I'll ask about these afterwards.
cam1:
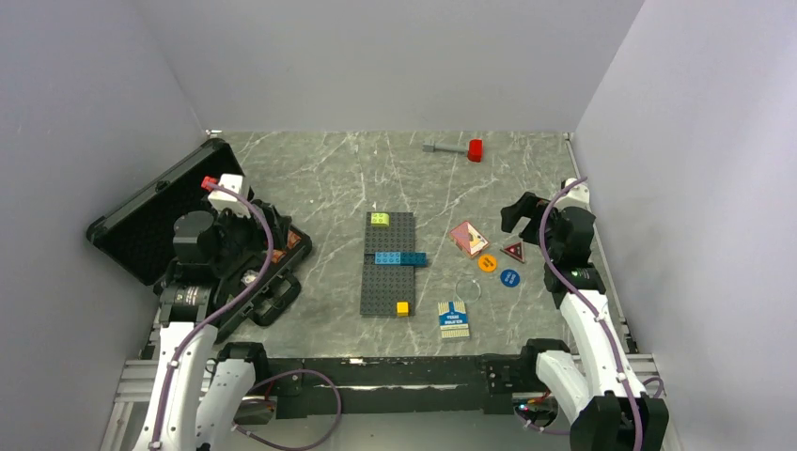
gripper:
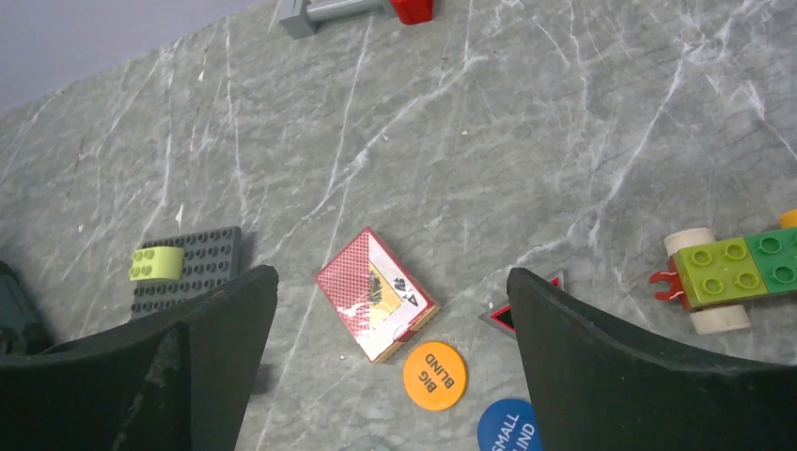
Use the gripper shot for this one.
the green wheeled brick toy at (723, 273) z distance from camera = 9 inches
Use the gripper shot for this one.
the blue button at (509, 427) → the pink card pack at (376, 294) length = 5 inches
